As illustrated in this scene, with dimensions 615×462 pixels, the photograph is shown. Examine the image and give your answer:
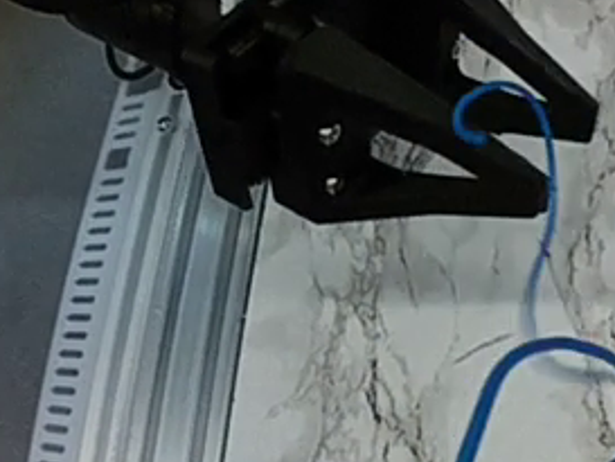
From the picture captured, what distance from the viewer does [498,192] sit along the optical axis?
0.696 ft

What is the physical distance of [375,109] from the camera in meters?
0.21

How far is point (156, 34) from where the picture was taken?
26.1cm

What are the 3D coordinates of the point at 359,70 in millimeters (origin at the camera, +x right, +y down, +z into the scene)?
(14, -43, 208)

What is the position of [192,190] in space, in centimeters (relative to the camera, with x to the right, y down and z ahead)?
(-6.6, -2.3, 44.5)

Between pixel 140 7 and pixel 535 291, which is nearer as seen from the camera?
pixel 140 7

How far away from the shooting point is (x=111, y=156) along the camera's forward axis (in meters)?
0.49

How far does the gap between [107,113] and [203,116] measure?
301mm

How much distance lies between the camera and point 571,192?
0.35 m

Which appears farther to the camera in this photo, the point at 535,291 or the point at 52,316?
the point at 52,316

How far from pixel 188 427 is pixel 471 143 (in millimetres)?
238

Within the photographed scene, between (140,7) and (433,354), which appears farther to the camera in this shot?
(433,354)

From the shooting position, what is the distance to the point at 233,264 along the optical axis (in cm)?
41.0

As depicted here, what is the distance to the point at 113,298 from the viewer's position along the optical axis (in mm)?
435

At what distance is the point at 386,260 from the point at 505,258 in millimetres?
58

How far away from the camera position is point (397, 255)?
372 mm

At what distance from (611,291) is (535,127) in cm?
11.8

